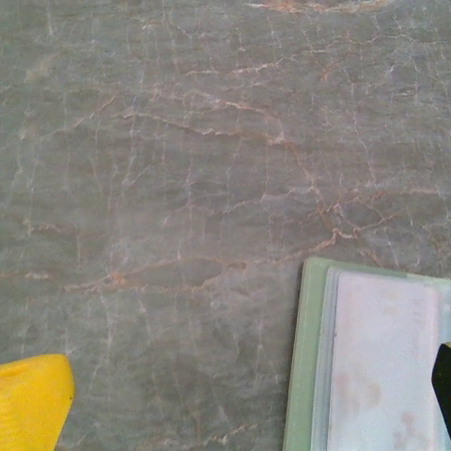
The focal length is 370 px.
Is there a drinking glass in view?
No, none is visible.

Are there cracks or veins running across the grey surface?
Yes, thin pale and rusty-brown veins run across it.

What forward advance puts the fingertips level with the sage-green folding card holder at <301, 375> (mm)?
66 millimetres

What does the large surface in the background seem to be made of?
Veined stone, such as marble, or a lookalike

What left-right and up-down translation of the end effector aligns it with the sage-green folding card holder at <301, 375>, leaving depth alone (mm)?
right by 25 millimetres and down by 77 millimetres

